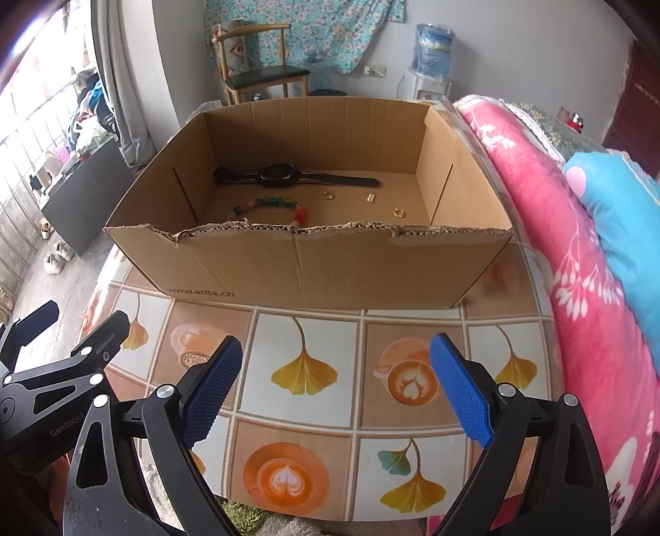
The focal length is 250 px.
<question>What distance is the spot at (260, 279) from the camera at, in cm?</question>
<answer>Roughly 18.3 cm.</answer>
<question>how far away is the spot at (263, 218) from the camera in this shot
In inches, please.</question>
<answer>Depth: 11.0 in.</answer>
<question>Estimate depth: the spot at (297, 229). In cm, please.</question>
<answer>13.6 cm or so.</answer>
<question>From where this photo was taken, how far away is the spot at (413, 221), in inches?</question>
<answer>11.1 in.</answer>
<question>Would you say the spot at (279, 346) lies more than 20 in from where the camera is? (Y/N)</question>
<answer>N</answer>
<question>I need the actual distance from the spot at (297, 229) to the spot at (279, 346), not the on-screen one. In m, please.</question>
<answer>The distance is about 0.113 m.</answer>
